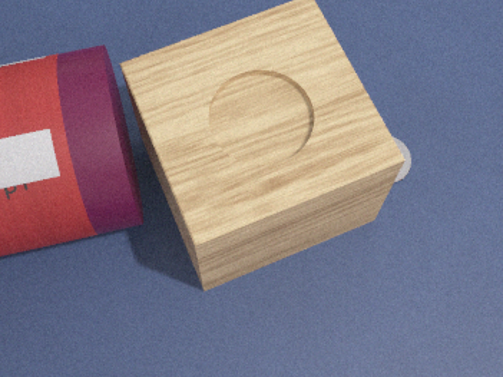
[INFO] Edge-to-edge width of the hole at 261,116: 3.2 centimeters
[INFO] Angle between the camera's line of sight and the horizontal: 69°
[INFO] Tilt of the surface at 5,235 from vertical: 16°
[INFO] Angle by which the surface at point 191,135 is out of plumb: 90°
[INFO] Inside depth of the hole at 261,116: 0.3 centimeters
